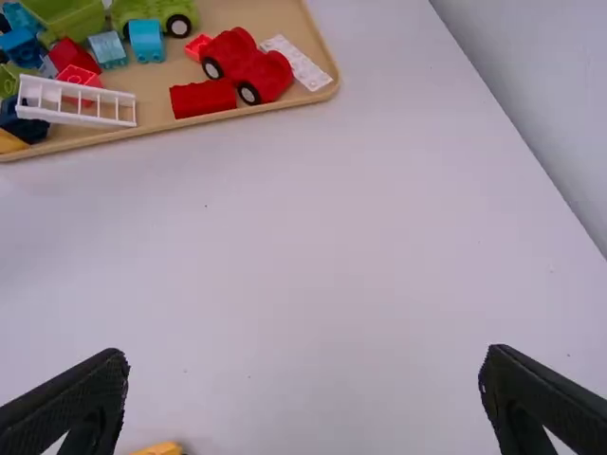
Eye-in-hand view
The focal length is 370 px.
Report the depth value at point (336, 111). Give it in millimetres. About 409 mm
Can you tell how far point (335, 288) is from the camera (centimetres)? About 31.6 cm
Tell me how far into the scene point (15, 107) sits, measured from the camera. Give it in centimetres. About 32.0 cm
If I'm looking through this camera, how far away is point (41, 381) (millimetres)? About 270 mm
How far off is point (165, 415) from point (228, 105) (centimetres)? About 28.8 cm
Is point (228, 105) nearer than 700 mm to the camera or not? Yes
